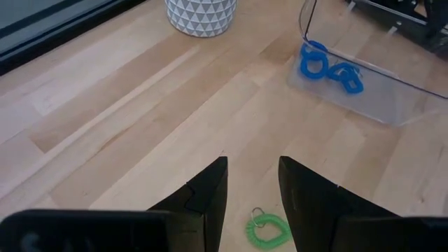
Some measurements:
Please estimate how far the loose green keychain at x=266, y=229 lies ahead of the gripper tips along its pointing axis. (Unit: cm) Approximately 12.8 centimeters
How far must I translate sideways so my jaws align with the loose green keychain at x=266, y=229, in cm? Right 4.1 centimeters
